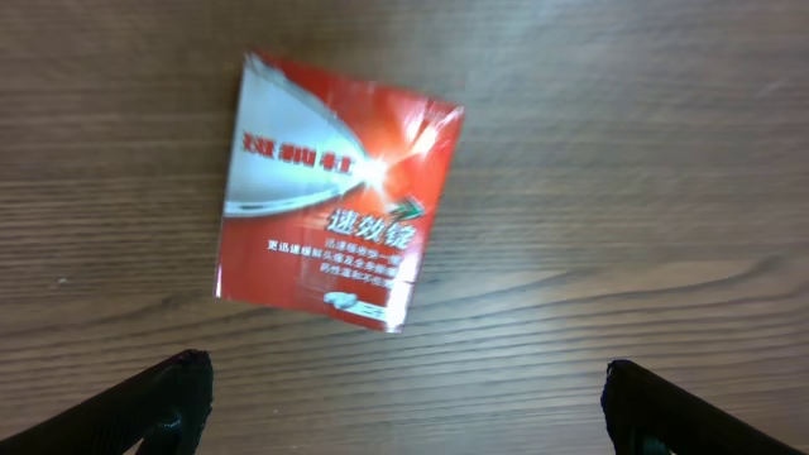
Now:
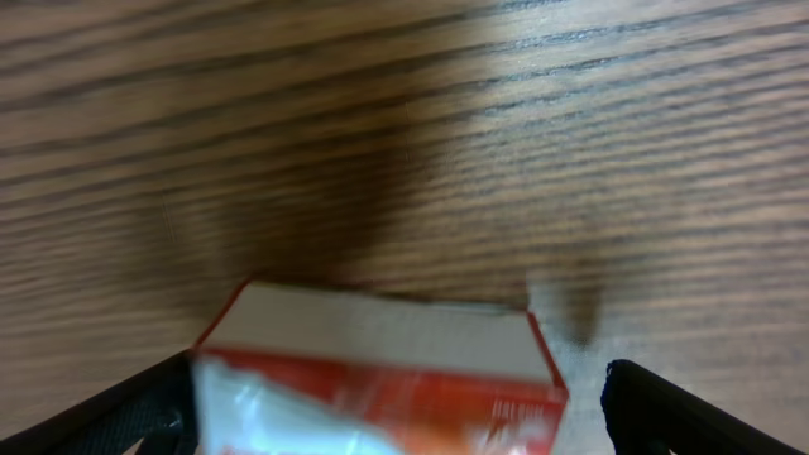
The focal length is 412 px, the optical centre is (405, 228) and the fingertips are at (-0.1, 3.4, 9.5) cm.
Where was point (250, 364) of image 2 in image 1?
[277, 66]
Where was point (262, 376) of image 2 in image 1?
[283, 74]
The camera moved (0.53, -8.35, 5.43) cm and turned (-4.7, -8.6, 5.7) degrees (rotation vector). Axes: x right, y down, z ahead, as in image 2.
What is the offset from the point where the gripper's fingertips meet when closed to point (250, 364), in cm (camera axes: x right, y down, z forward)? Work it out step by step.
In image 1: (277, 66)
Lens distortion: small
Corrected for the turn = (277, 66) rotated by (4.7, 8.6, -5.7) degrees = (322, 43)
Disparity in y = 43 - 364 = -321 px
Pixels from centre = 43 - 228 = -185 px
Depth = (focal length * move down - pixels from centre * move ahead) / disparity = (412 * (-8.35) - (-185) * 5.43) / (-321) = (-3440.2 - (-1004.55)) / (-321) = -2435.65 / (-321) = 7.6 cm
Right of the camera = (x - centre x) * depth / focal length = (250 - 405) * 7.6 / 412 = -2.9 cm
Down from the camera = (y - centre y) * depth / focal length = (364 - 228) * 7.6 / 412 = 2.5 cm
From the fingertips = (right, down, depth) - fingertips = (-2.9, 2.5, 7.6) - (-0.1, 3.4, 9.5) = (-2.8, -0.9, -1.9) cm
Is that point where the fingertips would close? maybe
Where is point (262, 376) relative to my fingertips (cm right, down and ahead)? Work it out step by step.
In image 1: (283, 74)
Lens distortion: small
Corrected for the turn = (283, 74) rotated by (4.7, 8.6, -5.7) degrees = (329, 50)
Disparity in y = 50 - 376 = -326 px
Pixels from centre = 50 - 228 = -178 px
Depth = (focal length * move down - pixels from centre * move ahead) / disparity = (412 * (-8.35) - (-178) * 5.43) / (-326) = (-3440.2 - (-966.54)) / (-326) = -2473.66 / (-326) = 7.6 cm
Right of the camera = (x - centre x) * depth / focal length = (262 - 405) * 7.6 / 412 = -2.6 cm
Down from the camera = (y - centre y) * depth / focal length = (376 - 228) * 7.6 / 412 = 2.7 cm
From the fingertips = (right, down, depth) - fingertips = (-2.6, 2.7, 7.6) - (-0.1, 3.4, 9.5) = (-2.5, -0.7, -1.9) cm
Is that point where the fingertips would close? maybe
